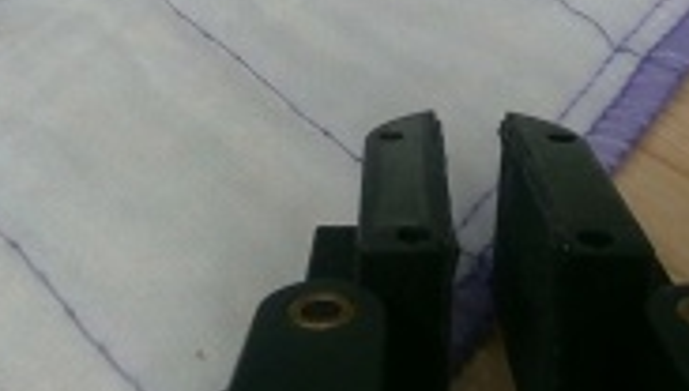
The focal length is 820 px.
The camera is separated from the cloth located at (58, 39) by 5.5 inches.
The actual distance between pixel (265, 174) and the cloth located at (58, 39) is close to 1.8 inches.
The actual distance between pixel (566, 159) and pixel (528, 186) is close to 0.2 inches.
Pixel (528, 186) sits 3.3 inches from the camera.
The distance between the camera and pixel (600, 125) comes out to 5.0 inches.
